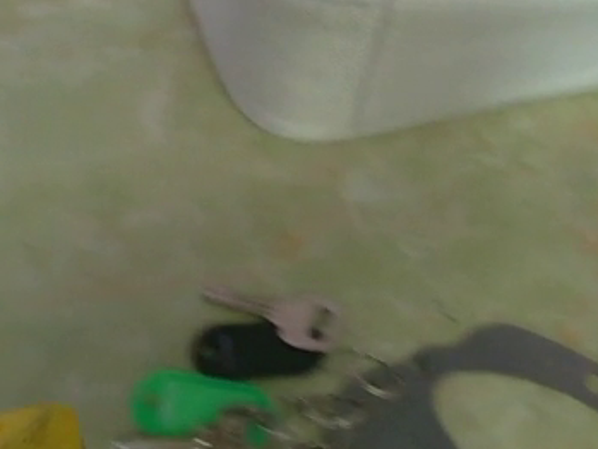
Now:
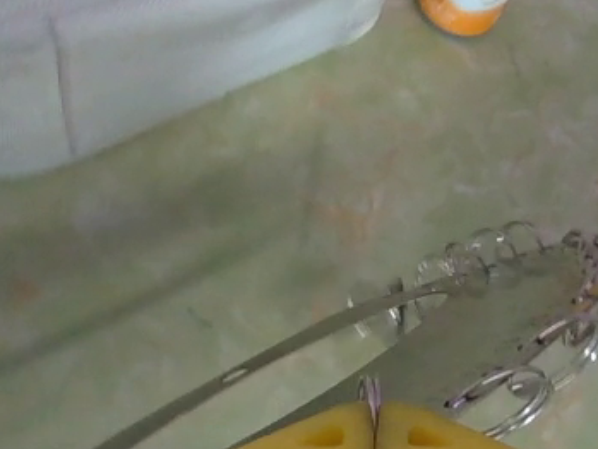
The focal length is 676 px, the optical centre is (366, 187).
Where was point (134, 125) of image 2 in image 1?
[414, 115]
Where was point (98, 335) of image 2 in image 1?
[350, 302]
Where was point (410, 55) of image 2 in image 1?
out of view
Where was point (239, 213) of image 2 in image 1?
[498, 220]
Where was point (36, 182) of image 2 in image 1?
[316, 149]
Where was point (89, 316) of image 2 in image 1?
[345, 282]
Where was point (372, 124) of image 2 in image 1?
out of view
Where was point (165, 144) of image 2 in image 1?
[436, 141]
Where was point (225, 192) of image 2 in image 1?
[487, 198]
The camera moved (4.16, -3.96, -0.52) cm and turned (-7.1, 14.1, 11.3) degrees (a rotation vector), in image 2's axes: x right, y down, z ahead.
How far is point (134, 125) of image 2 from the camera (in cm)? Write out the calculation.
In image 1: (414, 115)
Lens distortion: small
With the camera's turn undone = (414, 115) rotated by (7.1, -14.1, -11.3) degrees = (222, 35)
Disparity in y = 35 - 125 = -90 px
Pixels from centre = 35 - 187 = -152 px
Depth = (focal length * move down - pixels from centre * move ahead) / disparity = (676 * (-3.96) - (-152) * (-0.52)) / (-90) = (-2676.96 - 79.04) / (-90) = -2756 / (-90) = 30.6 cm
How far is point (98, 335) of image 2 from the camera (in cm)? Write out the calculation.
In image 1: (350, 302)
Lens distortion: small
With the camera's turn undone = (350, 302) rotated by (7.1, -14.1, -11.3) degrees = (197, 237)
Disparity in x = 197 - 98 = 99 px
Pixels from centre = 197 - 366 = -169 px
Depth = (focal length * move right - pixels from centre * move ahead) / disparity = (676 * 4.16 - (-169) * (-0.52)) / 99 = (2812.16 - 87.88) / 99 = 2724.28 / 99 = 27.5 cm
